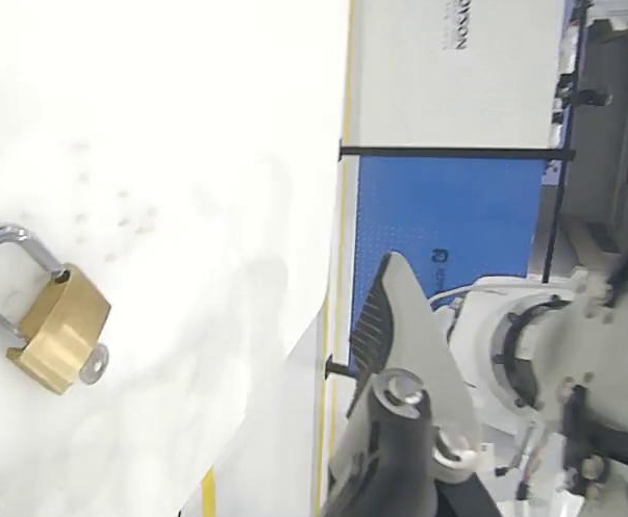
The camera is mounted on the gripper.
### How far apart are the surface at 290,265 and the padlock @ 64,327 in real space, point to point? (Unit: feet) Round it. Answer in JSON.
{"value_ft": 1}

